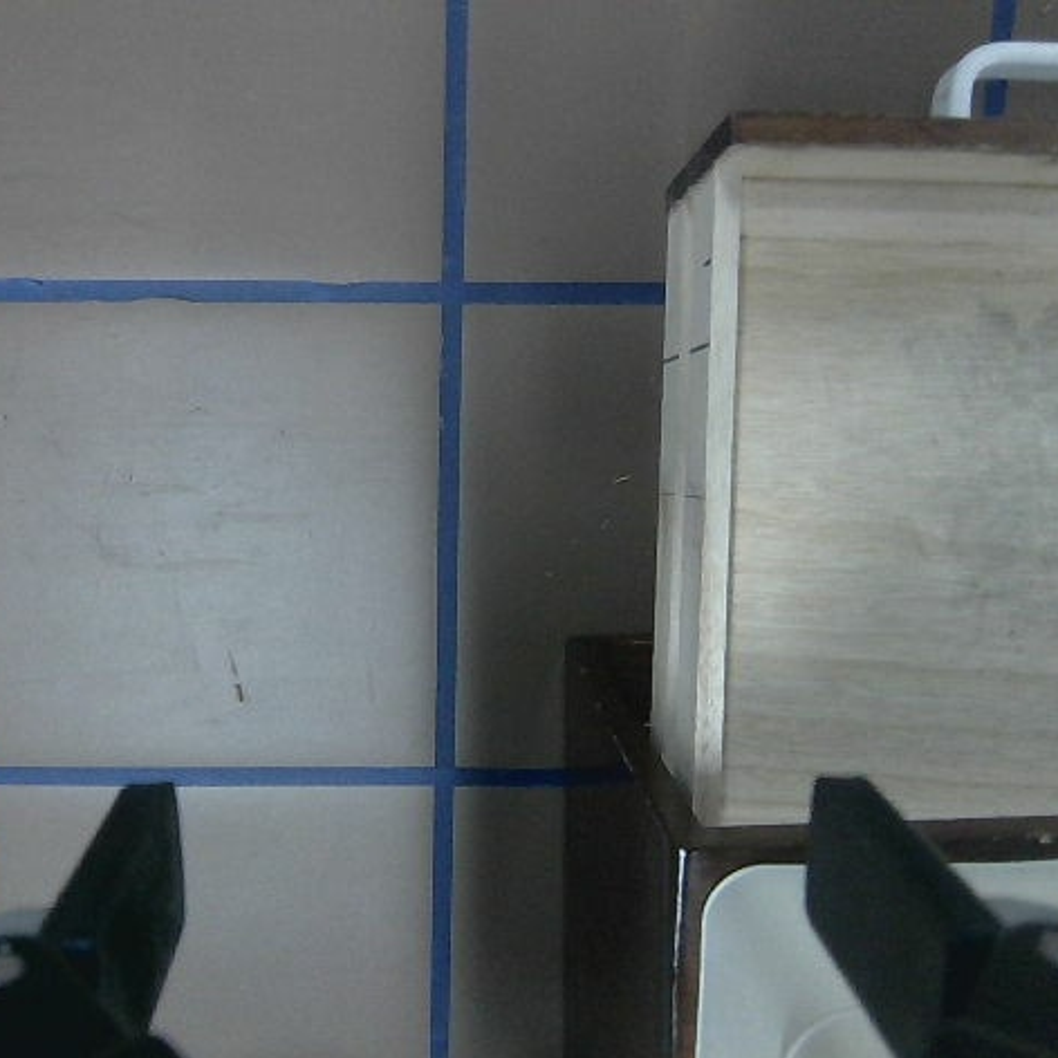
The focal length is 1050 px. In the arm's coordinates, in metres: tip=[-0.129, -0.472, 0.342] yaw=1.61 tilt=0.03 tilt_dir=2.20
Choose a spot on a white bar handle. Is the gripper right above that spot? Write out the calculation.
White bar handle: at (1036, 61)
Where the gripper would land: (443, 479)
Gap right in the picture ≈ 0.191 m
Gap up in the picture ≈ 0.152 m
Picture right, in the arm's axes = (cos(yaw), sin(yaw)) = (cos(1.61), sin(1.61)) = (-0.039, 0.999)
Picture up, in the arm's axes = (-sin(yaw), cos(yaw)) = (-0.999, -0.039)
Move = gap right · picture right + gap up · picture up = 0.191 · (-0.039, 0.999) + 0.152 · (-0.999, -0.039) = (-0.159, 0.185) m
Goal = tip + move = (-0.129, -0.472) + (-0.159, 0.185) = (-0.288, -0.287) m
Length of the move = √((-0.159)² + 0.185²) = 0.244 m
Lined up (within 0.02 m)? 0.244 ≥ 0.02, so no
